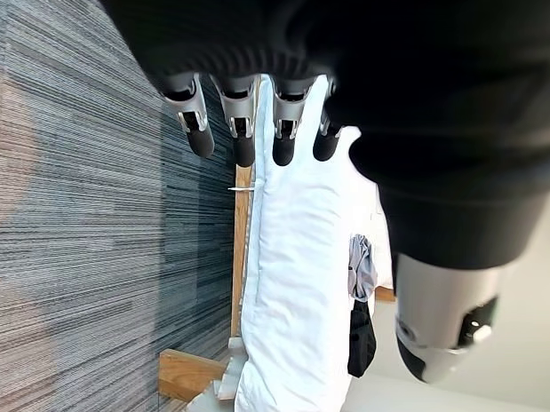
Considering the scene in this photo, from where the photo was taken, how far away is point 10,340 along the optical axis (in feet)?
1.791

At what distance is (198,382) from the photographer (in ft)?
2.792

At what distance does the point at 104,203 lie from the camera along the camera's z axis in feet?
2.363

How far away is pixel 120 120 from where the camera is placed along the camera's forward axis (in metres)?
0.756

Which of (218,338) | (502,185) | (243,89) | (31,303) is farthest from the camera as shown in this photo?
(218,338)

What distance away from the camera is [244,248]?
83.4 cm

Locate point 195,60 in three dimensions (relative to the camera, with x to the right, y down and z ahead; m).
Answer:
(-0.021, -0.038, 0.077)

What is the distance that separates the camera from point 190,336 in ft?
3.336

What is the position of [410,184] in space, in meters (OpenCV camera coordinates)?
(0.030, -0.005, 0.061)

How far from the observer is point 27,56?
57.4 cm

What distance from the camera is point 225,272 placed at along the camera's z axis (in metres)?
1.203

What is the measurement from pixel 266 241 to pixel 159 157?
16.71 inches

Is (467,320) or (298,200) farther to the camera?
(298,200)

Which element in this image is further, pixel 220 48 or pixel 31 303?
pixel 31 303

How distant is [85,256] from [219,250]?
0.538 meters

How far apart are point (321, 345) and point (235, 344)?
25.7 cm

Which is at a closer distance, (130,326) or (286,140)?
(286,140)

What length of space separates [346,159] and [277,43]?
0.680 meters

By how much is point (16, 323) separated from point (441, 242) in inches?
30.61

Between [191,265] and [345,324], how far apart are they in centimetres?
58.4

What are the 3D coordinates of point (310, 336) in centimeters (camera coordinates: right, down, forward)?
(9.1, 33.4, 69.2)

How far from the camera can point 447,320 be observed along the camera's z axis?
74 millimetres

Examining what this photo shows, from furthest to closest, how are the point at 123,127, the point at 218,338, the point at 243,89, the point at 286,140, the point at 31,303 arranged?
the point at 218,338 > the point at 123,127 > the point at 31,303 > the point at 286,140 > the point at 243,89
